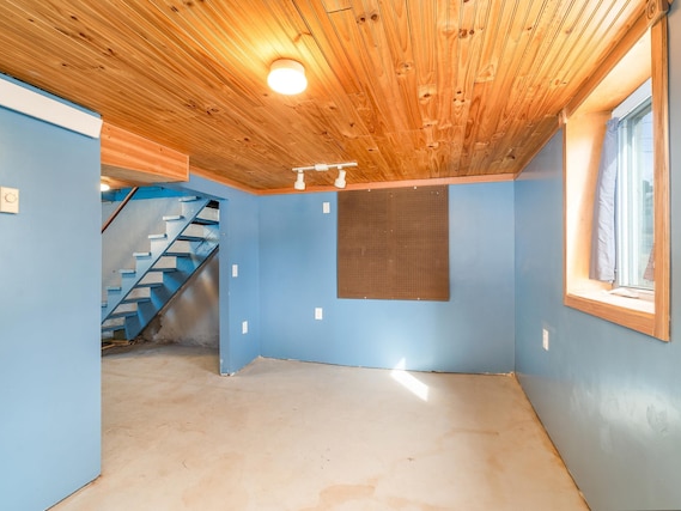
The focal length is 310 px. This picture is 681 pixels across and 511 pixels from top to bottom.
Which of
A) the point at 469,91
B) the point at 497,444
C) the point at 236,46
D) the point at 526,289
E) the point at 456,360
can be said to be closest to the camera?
the point at 236,46

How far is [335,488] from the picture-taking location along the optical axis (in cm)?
168

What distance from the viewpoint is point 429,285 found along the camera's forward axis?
11.1ft

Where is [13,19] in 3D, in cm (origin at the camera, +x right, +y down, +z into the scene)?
(-114, -83, 109)

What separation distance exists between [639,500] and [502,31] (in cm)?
177

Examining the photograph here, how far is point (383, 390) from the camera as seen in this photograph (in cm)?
291

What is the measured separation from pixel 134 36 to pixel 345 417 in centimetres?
257

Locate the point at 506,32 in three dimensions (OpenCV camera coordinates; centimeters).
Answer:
(63, -84, 117)

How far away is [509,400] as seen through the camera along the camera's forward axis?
268cm

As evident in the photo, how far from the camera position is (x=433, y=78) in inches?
57.6

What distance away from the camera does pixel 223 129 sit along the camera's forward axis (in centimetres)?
203

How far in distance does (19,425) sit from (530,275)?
335 centimetres

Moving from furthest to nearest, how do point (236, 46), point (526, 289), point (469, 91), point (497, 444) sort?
point (526, 289) > point (497, 444) > point (469, 91) > point (236, 46)

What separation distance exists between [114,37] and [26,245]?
41.8 inches

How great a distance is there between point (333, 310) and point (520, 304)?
1.93 meters

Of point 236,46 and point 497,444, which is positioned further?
point 497,444

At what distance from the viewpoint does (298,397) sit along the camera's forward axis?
9.09 feet

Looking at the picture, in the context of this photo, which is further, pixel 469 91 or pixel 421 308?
pixel 421 308

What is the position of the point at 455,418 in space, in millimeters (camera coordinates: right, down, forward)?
(882, 1247, 2390)

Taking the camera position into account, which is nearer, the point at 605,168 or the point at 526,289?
the point at 605,168

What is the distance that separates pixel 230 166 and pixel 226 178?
1.43 feet

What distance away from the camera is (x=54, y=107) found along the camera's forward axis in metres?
1.57

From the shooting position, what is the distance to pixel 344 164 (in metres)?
2.76
